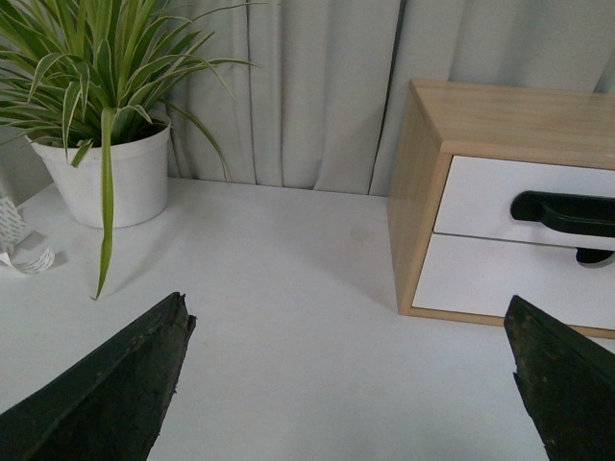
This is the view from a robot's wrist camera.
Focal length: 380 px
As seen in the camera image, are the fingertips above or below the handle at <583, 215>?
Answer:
below
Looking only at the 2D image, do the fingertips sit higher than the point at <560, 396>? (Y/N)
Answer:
Y
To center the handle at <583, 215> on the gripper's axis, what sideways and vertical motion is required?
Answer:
right by 22.9cm, down by 7.9cm
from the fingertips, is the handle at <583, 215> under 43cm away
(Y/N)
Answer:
Y
